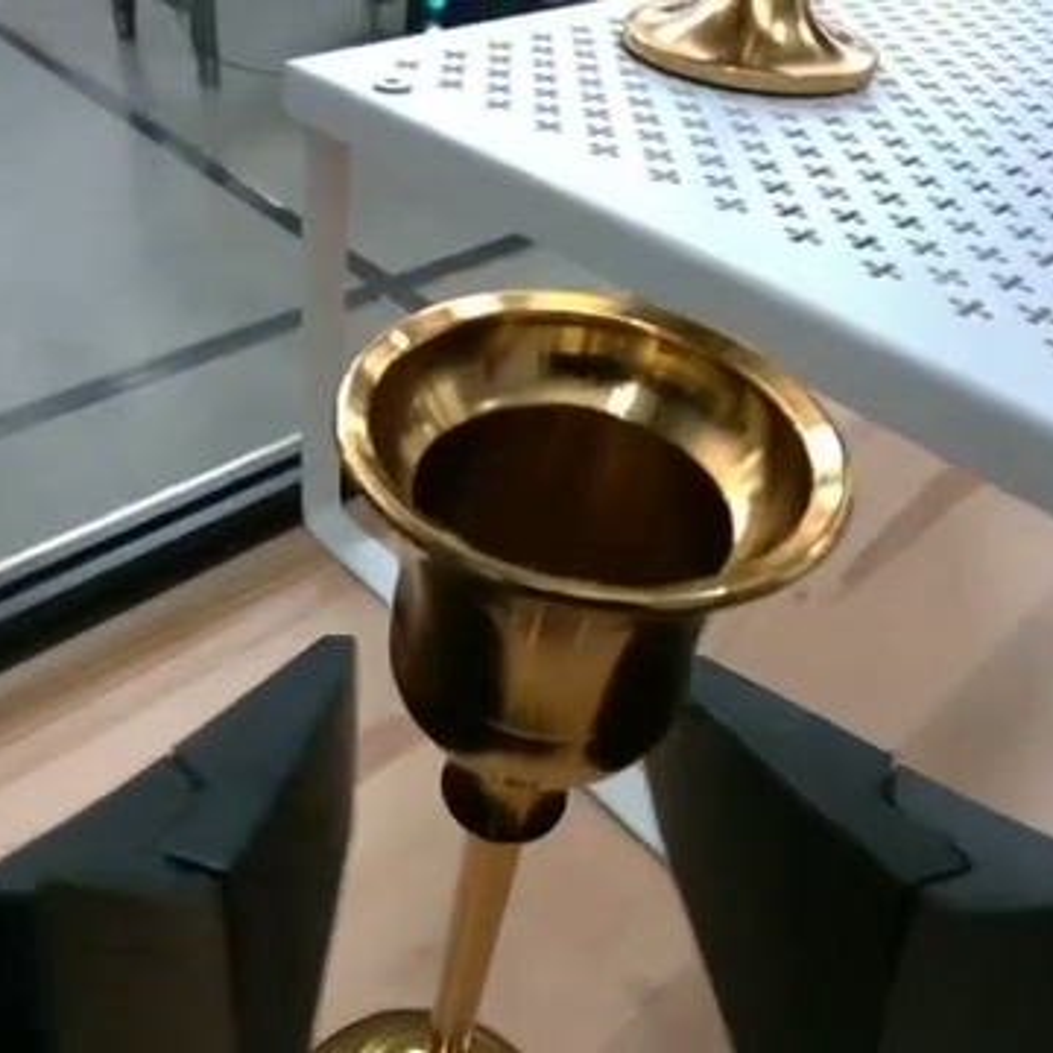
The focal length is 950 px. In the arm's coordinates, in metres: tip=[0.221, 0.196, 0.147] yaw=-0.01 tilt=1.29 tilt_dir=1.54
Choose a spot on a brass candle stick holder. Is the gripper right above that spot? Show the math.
Brass candle stick holder: pixel (750, 45)
Going straight down, the gripper lands at: (504, 699)
Error right in the picture ≈ 0.076 m
Error up in the picture ≈ 0.206 m
Picture right, in the arm's axes = (cos(yaw), sin(yaw)) = (cos(-0.01), sin(-0.01)) = (1.000, -0.010)
Picture up, in the arm's axes = (-sin(yaw), cos(yaw)) = (0.010, 1.000)
Move = error right × picture right + error up × picture up = 0.076 × (1.000, -0.010) + 0.206 × (0.010, 1.000) = (0.078, 0.205) m
Goal = tip + move = (0.221, 0.196) + (0.078, 0.205) = (0.299, 0.401) m
Length of the move = √(0.078² + 0.205²) = 0.219 m
Lined up (within 0.02 m)? 0.219 ≥ 0.02, so no
